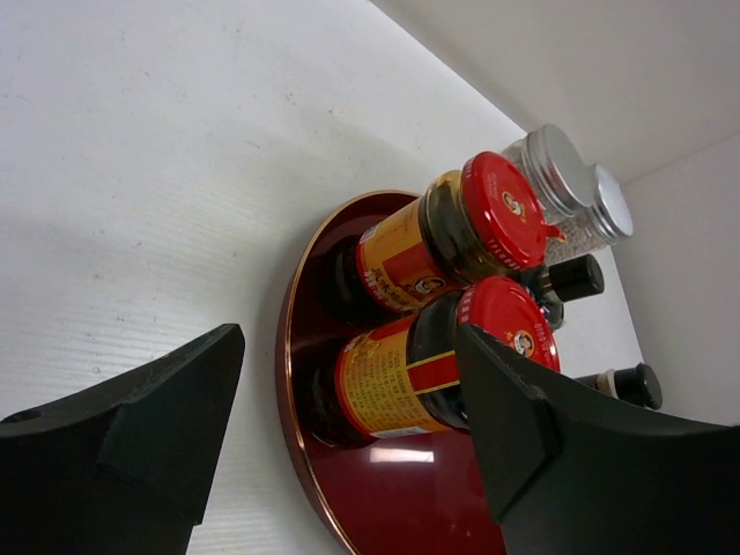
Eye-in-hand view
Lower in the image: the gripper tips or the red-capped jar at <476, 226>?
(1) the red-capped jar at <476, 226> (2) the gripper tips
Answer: (2)
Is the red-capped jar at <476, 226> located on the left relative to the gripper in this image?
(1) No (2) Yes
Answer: (1)
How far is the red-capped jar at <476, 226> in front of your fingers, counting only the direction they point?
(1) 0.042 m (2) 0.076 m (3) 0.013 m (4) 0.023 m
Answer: (2)
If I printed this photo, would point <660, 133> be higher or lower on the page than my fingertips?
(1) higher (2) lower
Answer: (1)
